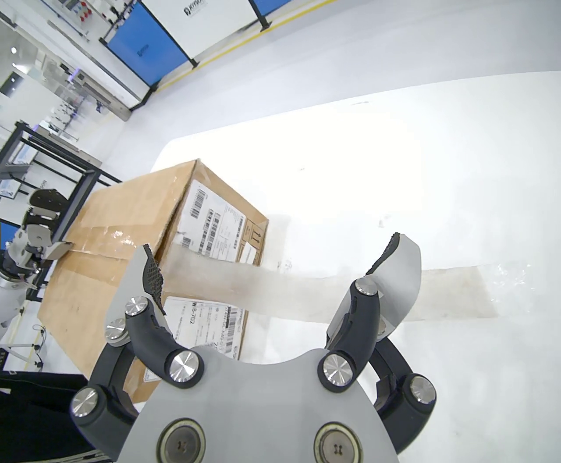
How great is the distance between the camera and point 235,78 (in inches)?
91.84

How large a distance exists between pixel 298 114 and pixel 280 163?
117 millimetres

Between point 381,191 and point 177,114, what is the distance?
3.165 metres

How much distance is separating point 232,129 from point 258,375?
55.0 cm

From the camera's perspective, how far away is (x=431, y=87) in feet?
0.935

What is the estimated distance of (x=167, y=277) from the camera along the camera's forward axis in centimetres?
20.2

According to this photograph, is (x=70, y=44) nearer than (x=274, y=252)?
No

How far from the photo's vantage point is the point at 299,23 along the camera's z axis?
6.815 feet

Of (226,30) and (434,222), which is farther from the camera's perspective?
(226,30)

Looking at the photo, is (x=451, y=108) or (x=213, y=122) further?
(x=213, y=122)

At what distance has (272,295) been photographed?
0.959 feet

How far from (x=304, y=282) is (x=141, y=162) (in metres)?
3.176

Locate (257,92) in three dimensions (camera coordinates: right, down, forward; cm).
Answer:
(-9.6, -120.5, 197.7)

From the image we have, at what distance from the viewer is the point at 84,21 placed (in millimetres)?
2922

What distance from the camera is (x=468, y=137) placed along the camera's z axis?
0.772 ft

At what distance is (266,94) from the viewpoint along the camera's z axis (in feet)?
6.223

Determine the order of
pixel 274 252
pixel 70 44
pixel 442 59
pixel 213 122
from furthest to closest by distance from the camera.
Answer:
1. pixel 70 44
2. pixel 213 122
3. pixel 442 59
4. pixel 274 252

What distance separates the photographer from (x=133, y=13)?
2720mm

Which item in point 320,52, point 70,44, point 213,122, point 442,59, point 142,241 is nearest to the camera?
point 142,241

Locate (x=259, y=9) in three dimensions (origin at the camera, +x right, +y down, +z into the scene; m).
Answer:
(-0.083, -2.415, 2.306)

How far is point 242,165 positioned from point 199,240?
10.25 inches

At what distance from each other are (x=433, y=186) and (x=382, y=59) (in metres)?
1.584

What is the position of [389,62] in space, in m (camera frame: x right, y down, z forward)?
(0.786, -1.009, 1.277)
